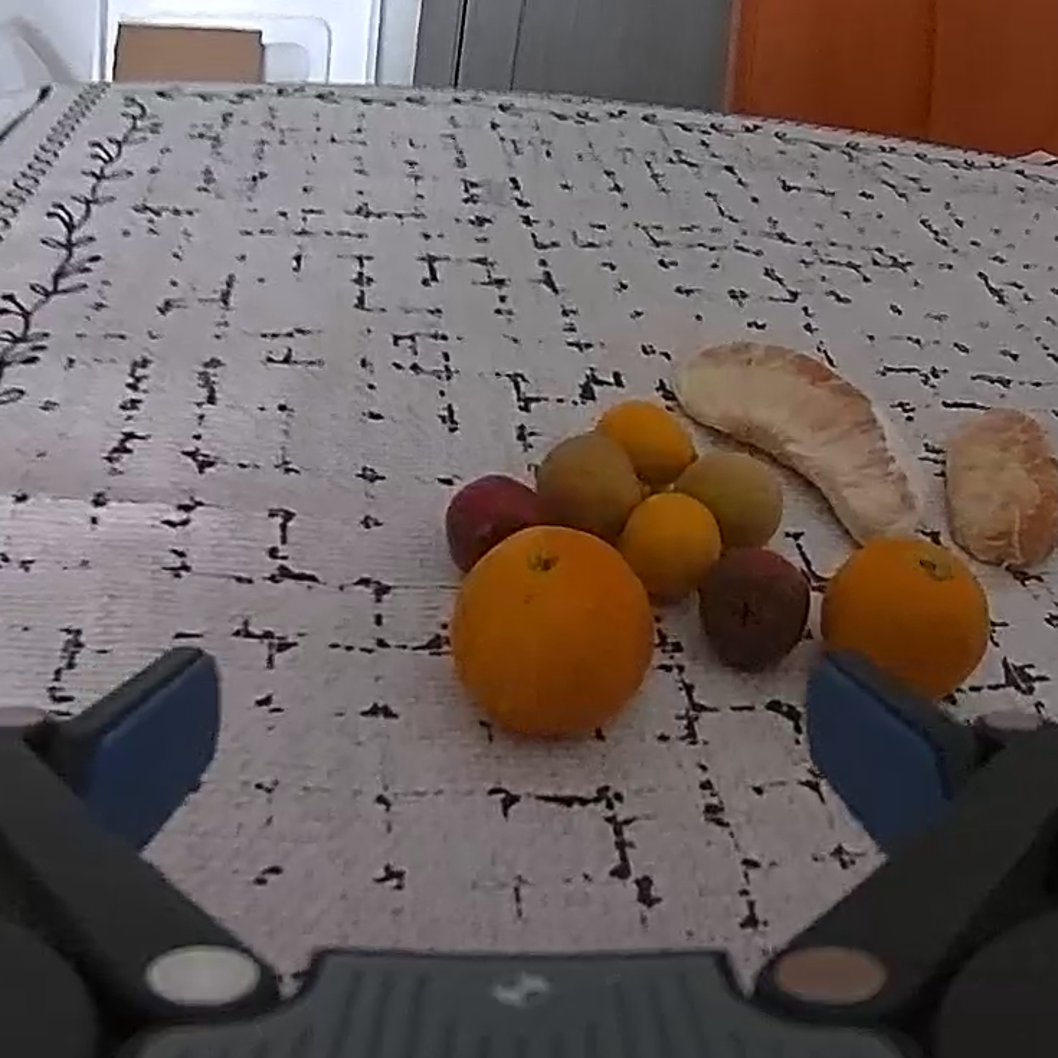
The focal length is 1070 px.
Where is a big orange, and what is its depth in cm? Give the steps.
Location: (549, 626)
Opposite edges: (491, 550), (613, 717)
Size in the image = √((613 − 491)² + (717 − 550)²) = 207 px
Physical size ≈ 4.2 cm
Depth = focal length × physical size ÷ size in the image = 1070 × 4.2 ÷ 207 = 21.7 cm
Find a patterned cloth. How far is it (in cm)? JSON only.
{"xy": [189, 366], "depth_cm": 30.3}
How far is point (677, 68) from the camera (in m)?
1.810
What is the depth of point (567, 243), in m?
0.411
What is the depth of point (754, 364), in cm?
32.4
